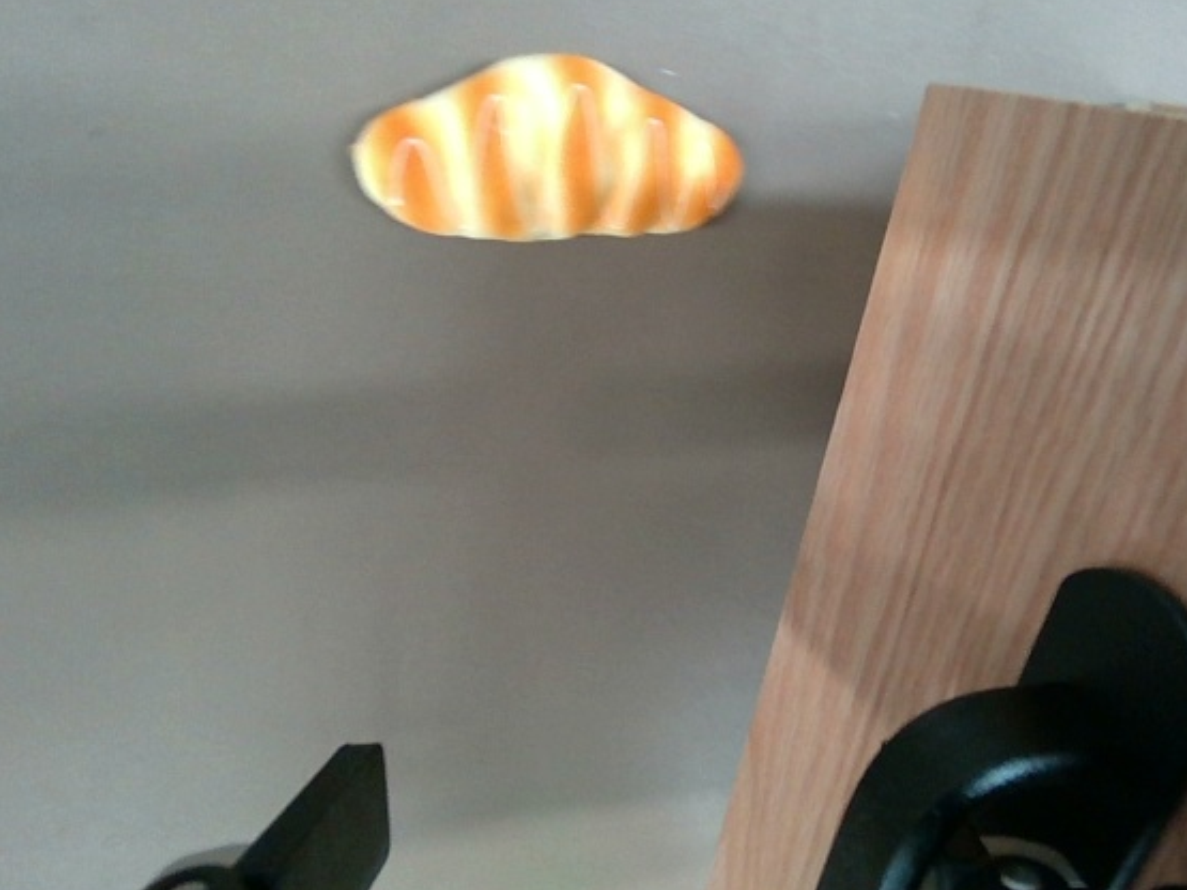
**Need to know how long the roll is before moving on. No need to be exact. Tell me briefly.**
Approximately 13 cm.

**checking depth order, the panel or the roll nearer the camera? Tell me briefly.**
It looks like the panel is nearer.

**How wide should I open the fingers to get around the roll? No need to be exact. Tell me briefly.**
About 6 cm, judging by the image.

